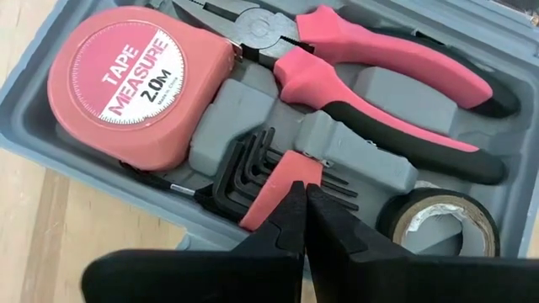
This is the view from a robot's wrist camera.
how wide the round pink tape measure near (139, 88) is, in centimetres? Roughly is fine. It measures about 6cm.
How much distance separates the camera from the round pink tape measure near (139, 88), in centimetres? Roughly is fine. Estimated at 10cm.
